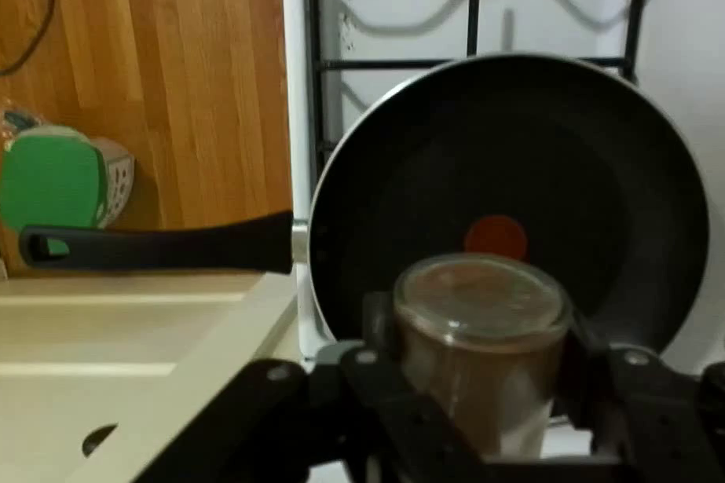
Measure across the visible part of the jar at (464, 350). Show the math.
Real size ≈ 4.1 cm
Endpoints: (399, 334), (557, 373)
Size in the image = √((557 - 399)² + (373 - 334)²) = 163 px
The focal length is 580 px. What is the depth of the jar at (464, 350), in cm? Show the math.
Distance = focal length × real size / size in the image = 580 × 4.1 / 163 = 14.6 cm
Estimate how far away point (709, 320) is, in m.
0.467
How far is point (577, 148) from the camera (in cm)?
39.3
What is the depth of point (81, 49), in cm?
144.7
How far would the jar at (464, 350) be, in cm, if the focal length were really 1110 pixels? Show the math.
Distance = focal length × real size / size in the image = 1110 × 4.1 / 163 = 27.9 cm
